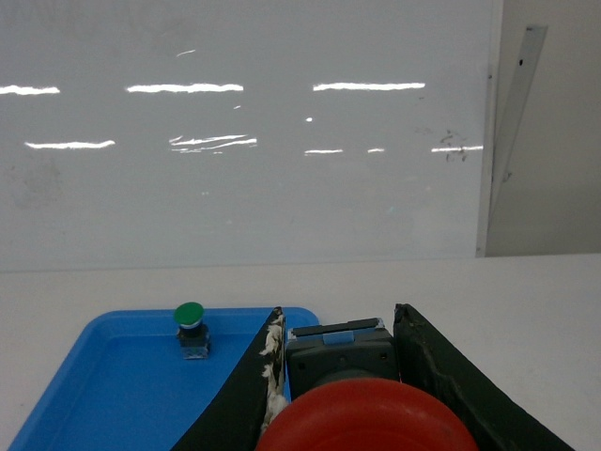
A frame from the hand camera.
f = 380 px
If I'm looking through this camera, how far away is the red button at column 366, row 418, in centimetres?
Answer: 6.1
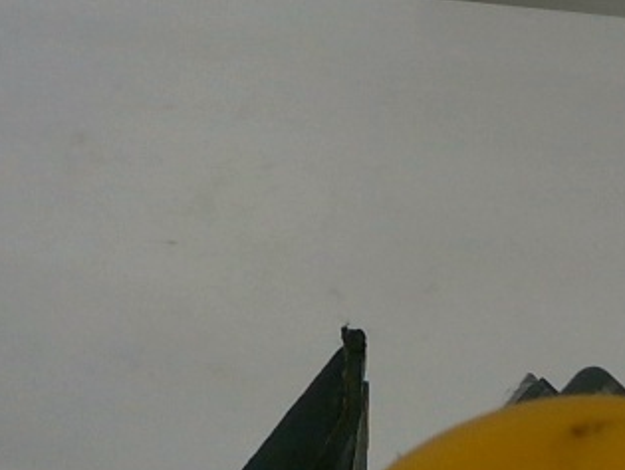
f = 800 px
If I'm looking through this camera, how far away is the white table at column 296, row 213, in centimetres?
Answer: 50.3
